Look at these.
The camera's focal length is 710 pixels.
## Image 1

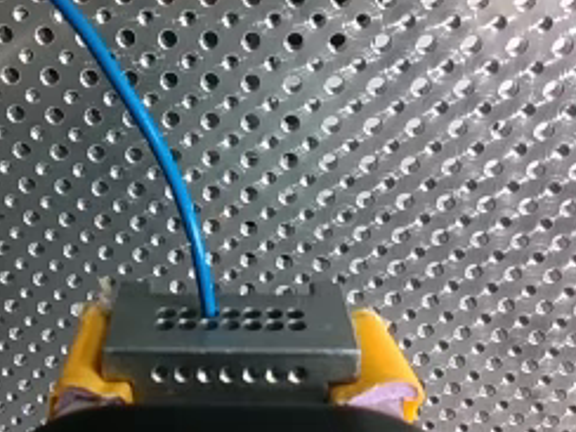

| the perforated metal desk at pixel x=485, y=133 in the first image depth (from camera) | 354 millimetres |
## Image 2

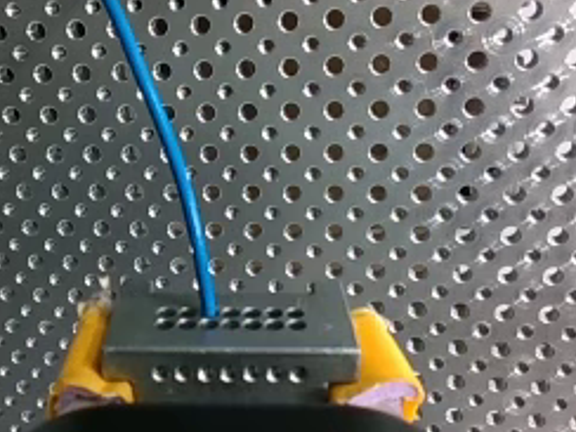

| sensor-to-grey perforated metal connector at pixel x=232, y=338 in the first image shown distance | 114 millimetres |
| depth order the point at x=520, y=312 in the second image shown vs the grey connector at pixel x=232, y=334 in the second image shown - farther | The point at x=520, y=312 in the second image shown |
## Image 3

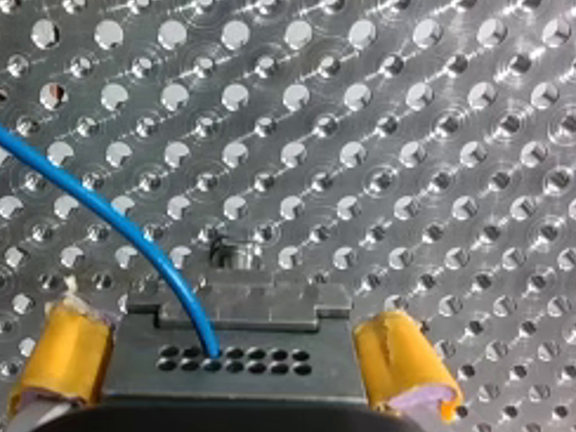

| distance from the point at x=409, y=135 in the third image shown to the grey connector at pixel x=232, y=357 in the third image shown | 151 millimetres |
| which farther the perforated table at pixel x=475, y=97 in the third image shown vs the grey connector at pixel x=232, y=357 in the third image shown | The perforated table |
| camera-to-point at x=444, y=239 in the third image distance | 260 millimetres |
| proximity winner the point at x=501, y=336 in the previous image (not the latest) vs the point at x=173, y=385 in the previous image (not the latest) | The point at x=173, y=385 in the previous image (not the latest) |
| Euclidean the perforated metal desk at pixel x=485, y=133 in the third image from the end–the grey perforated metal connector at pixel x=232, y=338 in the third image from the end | 268 millimetres |
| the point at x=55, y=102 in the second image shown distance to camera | 341 millimetres |
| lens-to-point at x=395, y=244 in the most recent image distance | 259 millimetres |
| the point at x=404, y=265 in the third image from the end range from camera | 389 millimetres |
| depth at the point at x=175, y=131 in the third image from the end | 356 millimetres |
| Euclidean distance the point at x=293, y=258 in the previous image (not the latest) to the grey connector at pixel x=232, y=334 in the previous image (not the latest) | 245 millimetres |
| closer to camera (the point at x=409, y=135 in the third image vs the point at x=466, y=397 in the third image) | The point at x=409, y=135 in the third image |
